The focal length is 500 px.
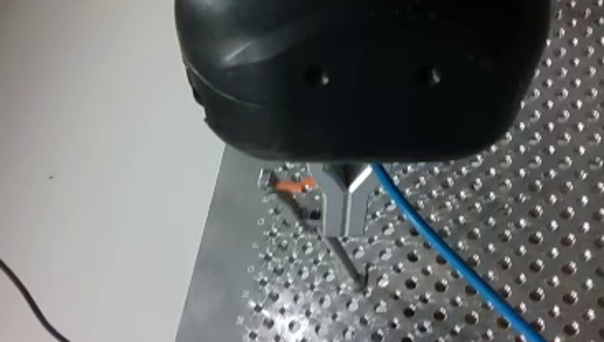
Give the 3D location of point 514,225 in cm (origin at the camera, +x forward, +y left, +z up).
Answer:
(34.9, -14.8, -3.8)

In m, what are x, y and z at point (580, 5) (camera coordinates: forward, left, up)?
(0.418, -0.228, 0.135)

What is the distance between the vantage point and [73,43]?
166.1 centimetres

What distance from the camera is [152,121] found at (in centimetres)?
142.9

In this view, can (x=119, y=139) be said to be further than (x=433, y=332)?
Yes

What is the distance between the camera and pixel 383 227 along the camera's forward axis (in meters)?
0.373

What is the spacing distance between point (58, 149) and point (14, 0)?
765 millimetres

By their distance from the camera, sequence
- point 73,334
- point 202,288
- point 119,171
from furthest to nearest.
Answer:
point 119,171, point 73,334, point 202,288

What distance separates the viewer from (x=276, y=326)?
0.361 meters

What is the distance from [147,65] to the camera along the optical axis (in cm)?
153.2

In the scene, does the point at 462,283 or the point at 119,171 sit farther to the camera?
the point at 119,171

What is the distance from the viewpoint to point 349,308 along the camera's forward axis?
1.170ft

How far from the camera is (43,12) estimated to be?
178.2cm

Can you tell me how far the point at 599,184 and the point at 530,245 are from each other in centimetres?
6.5

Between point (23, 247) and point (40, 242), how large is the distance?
4.9cm

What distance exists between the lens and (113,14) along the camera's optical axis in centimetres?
168.0

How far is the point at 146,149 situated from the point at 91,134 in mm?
198

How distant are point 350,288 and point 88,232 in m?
1.124

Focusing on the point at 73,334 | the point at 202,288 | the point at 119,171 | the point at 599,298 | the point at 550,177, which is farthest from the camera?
the point at 119,171

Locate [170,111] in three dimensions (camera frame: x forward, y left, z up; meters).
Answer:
(1.430, 0.371, 0.167)

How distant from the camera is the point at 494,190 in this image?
14.32 inches

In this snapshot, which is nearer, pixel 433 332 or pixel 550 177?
pixel 433 332

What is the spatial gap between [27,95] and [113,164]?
18.25 inches
